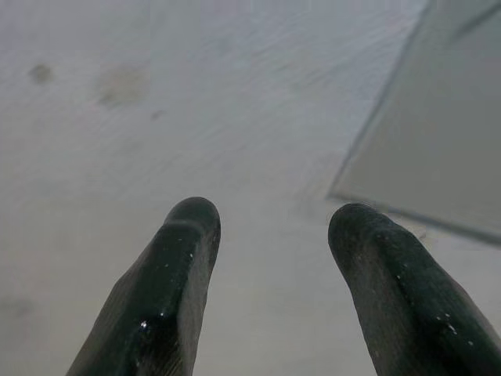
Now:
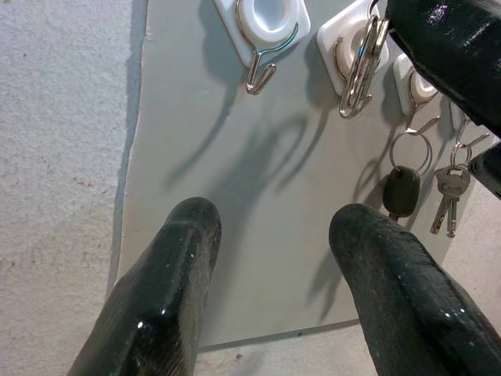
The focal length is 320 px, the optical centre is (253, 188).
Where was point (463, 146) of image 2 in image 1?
out of view
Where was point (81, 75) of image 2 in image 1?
out of view
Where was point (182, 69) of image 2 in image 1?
out of view
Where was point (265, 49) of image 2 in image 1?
out of view
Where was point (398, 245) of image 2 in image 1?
on the gripper
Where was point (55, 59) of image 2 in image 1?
out of view
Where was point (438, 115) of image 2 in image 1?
out of view
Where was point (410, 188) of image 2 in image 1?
out of view
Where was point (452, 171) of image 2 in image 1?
out of view
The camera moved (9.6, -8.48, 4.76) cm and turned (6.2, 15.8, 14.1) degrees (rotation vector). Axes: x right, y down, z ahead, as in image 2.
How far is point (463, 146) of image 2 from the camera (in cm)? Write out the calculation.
Same point in image 1: out of view, so can't triangulate
Depth by eye ≈ 24.2 cm
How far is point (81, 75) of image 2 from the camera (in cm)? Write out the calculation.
Same point in image 1: out of view, so can't triangulate
Depth by eye ≈ 12.9 cm
